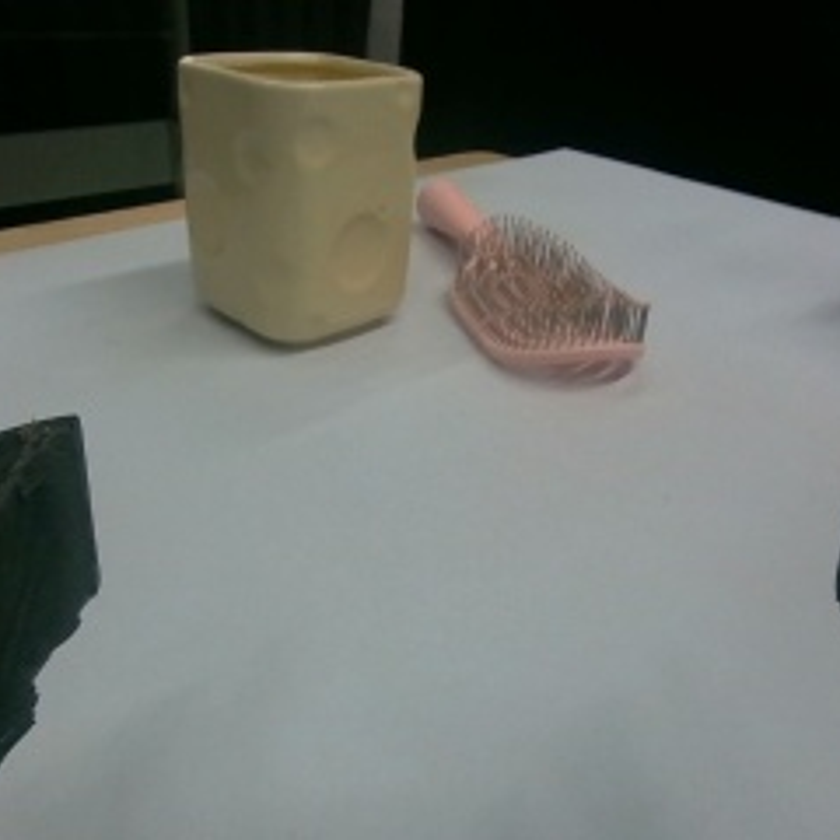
Operator: What distance is the pink plastic paddle hairbrush from the camera at? No need to be exact. Tell me briefly.
Robot: It's about 36cm away.
Operator: Quick check: how far is the cream square cup @ 295,117 from the pink plastic paddle hairbrush @ 558,323? No need to be exact. Tell me briefly.
Robot: Around 15cm.
Operator: How much jaw opening does the cream square cup require? No need to be exact. Tell me briefly.
Robot: That'd be about 10cm.
